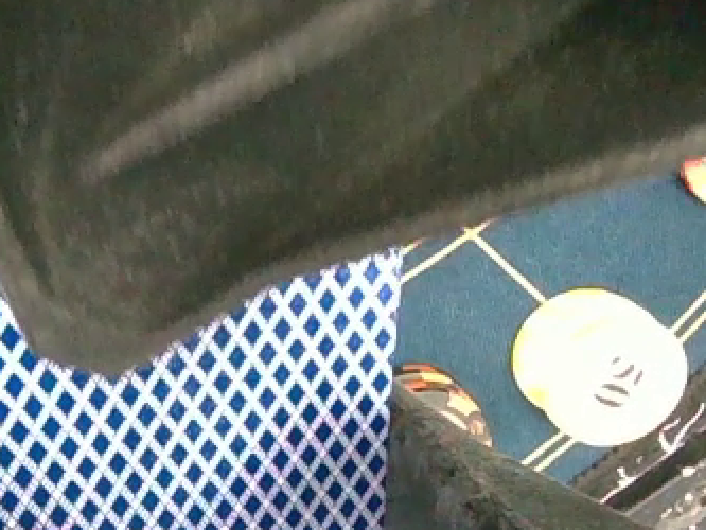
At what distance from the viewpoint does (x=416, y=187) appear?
0.07 m

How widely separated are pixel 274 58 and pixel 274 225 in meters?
0.02

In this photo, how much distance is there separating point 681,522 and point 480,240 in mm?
135

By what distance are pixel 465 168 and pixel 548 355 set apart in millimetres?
218

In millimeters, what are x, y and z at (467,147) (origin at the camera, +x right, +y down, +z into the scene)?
(8, -8, 66)

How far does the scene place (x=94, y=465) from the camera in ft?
0.36

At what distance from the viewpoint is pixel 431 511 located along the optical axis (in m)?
0.11

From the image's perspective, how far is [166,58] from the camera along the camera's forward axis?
63mm

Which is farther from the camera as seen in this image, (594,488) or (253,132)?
(594,488)

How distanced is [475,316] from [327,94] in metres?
0.22

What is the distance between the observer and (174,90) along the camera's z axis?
64 mm

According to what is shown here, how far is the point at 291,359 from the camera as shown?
0.12 m

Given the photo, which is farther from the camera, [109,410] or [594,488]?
[594,488]

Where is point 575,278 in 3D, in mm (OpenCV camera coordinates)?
(63, 4, 283)

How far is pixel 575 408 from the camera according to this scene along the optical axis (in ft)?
0.91

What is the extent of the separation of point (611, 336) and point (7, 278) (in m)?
0.22

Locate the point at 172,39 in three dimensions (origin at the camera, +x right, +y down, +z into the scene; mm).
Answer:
(-12, -15, 62)

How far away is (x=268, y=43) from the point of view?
0.06 meters

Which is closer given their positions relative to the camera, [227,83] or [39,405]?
[227,83]

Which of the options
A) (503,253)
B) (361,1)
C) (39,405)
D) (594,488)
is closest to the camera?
(361,1)

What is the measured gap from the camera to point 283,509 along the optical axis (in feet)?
0.39

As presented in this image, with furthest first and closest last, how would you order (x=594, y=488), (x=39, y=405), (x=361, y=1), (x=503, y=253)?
(x=594, y=488) > (x=503, y=253) > (x=39, y=405) > (x=361, y=1)
